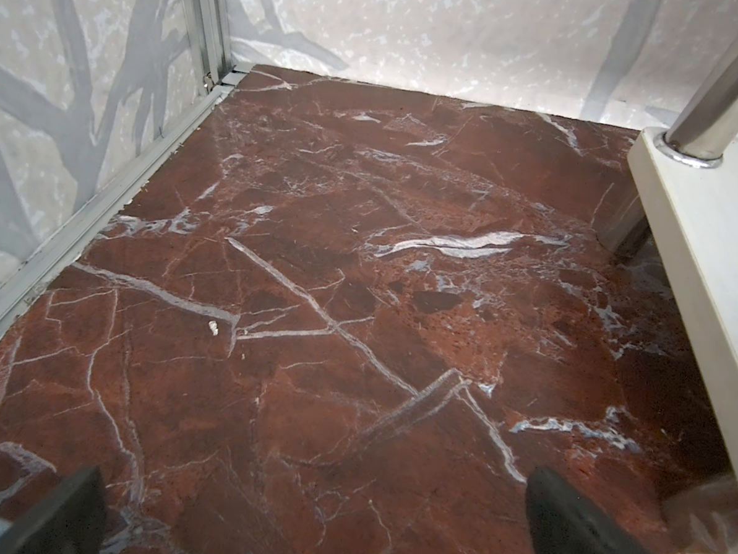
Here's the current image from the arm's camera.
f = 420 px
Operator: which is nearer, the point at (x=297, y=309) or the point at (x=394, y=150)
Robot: the point at (x=297, y=309)
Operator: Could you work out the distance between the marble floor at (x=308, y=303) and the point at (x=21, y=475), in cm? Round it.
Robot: around 14 cm
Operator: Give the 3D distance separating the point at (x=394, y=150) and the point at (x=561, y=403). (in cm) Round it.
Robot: around 21 cm
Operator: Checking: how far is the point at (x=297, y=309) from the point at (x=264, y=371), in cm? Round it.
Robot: around 4 cm
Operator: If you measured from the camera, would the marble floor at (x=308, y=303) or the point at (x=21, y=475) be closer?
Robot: the point at (x=21, y=475)
